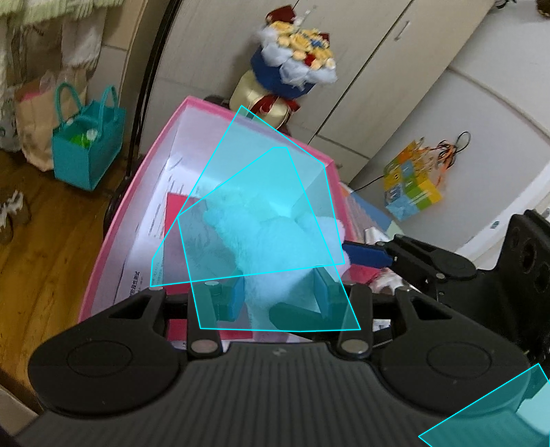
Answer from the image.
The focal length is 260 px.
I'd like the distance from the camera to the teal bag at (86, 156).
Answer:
Approximately 24 in.
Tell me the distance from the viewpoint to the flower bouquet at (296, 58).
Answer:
Approximately 22 in.
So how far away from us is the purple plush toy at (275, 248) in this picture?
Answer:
Approximately 6 in.
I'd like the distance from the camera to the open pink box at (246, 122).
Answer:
Approximately 11 in.
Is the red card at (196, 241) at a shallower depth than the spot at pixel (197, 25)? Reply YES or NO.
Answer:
YES.
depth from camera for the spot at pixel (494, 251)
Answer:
Approximately 26 in.
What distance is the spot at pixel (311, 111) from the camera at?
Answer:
Approximately 39 in.
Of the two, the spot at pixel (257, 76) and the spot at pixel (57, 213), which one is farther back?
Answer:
The spot at pixel (57, 213).
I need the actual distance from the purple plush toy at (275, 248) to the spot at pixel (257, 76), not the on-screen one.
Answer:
Approximately 25 in.
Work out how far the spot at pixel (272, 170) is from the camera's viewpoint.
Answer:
Approximately 13 in.
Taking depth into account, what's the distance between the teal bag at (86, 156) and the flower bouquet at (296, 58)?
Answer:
Approximately 26 in.
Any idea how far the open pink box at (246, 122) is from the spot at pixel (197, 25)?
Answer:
Approximately 27 in.
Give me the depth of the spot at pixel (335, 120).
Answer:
Approximately 41 in.
